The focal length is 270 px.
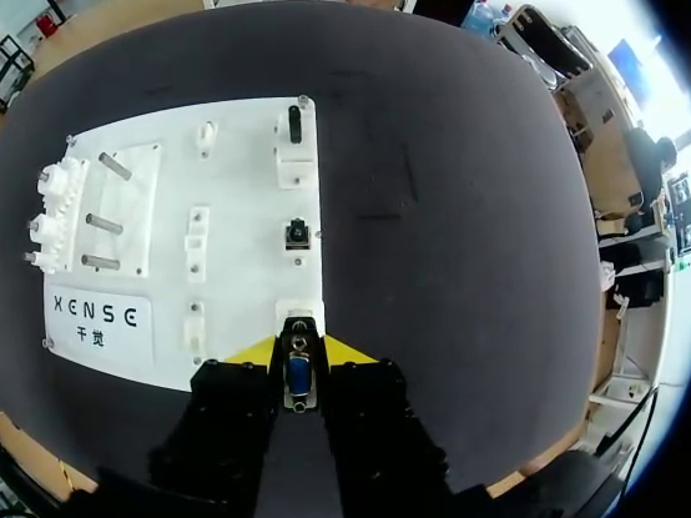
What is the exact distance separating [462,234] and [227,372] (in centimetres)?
21.8

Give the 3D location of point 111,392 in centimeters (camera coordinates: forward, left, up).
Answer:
(14.8, 21.0, -13.2)

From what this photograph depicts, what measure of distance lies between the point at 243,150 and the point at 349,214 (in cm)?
10.2

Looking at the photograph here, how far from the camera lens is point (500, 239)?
0.772ft

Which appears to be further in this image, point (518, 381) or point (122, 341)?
point (518, 381)

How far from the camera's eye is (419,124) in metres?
0.234

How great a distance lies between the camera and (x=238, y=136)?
0.192m

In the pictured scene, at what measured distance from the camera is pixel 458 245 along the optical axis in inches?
8.84

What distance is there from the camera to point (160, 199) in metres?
0.174

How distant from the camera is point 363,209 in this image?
0.212m

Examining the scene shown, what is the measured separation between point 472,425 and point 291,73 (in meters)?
0.406

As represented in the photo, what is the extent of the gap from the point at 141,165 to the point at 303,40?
22.6cm

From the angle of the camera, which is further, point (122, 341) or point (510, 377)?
point (510, 377)

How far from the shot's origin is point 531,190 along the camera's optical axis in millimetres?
254

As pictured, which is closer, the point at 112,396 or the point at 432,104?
the point at 112,396

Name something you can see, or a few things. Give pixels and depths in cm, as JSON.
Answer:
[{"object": "plug", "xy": [298, 378], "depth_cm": 9.6}]

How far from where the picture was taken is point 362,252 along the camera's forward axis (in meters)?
0.207

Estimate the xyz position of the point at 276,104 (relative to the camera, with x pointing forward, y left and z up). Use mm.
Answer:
(201, 58, 138)
